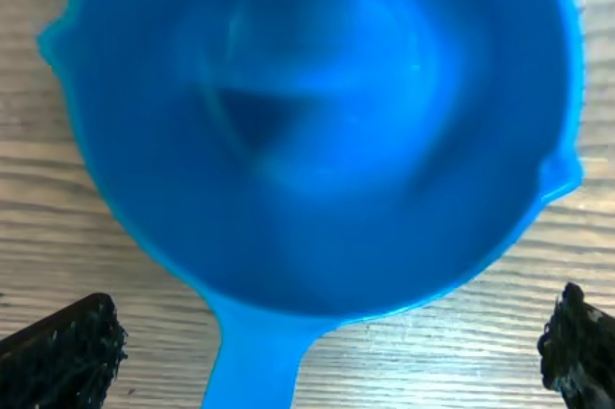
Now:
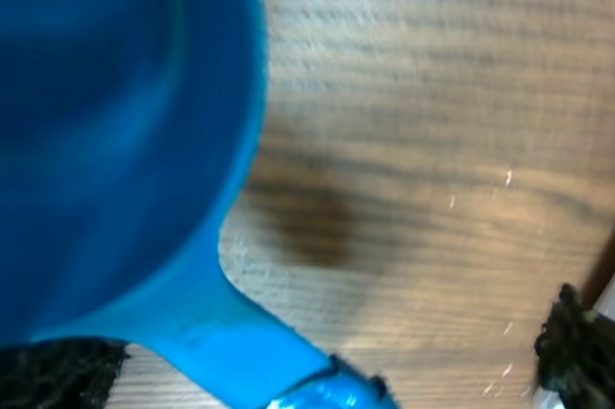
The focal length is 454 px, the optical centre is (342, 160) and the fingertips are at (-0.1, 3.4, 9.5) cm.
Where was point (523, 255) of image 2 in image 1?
out of view
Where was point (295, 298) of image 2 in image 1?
[487, 304]
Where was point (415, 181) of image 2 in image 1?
[600, 186]
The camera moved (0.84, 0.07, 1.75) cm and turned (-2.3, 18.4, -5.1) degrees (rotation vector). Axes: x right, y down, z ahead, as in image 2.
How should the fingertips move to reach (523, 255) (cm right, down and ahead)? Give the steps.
Match in image 1: out of view, so can't triangulate
Depth ≈ 15.3 cm
Right of the camera = (x - centre x) * depth / focal length = (523 - 342) * 15.3 / 454 = 6.1 cm
Down from the camera = (y - centre y) * depth / focal length = (255 - 160) * 15.3 / 454 = 3.2 cm
From the fingertips = (right, down, depth) - fingertips = (6.1, 3.2, 15.3) - (-0.1, 3.4, 9.5) = (6.2, -0.2, 5.8) cm
Would closing now pinch that exact spot? no
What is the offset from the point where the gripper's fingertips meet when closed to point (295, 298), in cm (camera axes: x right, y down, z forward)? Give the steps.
Match in image 1: (487, 304)
Lens distortion: small
Without the rotation = (487, 304) rotated by (2.3, -18.4, 5.1) degrees = (324, 284)
Shift in x = 324 - 295 = 29 px
Pixels from centre = 324 - 342 = -18 px
Depth = (focal length * move right - pixels from centre * move ahead) / shift = (454 * 0.84 - (-18) * 1.75) / 29 = (381.36 - (-31.5)) / 29 = 412.86 / 29 = 14.2 cm
Right of the camera = (x - centre x) * depth / focal length = (295 - 342) * 14.2 / 454 = -1.5 cm
Down from the camera = (y - centre y) * depth / focal length = (298 - 160) * 14.2 / 454 = 4.3 cm
From the fingertips = (right, down, depth) - fingertips = (-1.5, 4.3, 14.2) - (-0.1, 3.4, 9.5) = (-1.4, 0.9, 4.7) cm
Would closing now pinch that exact spot? no
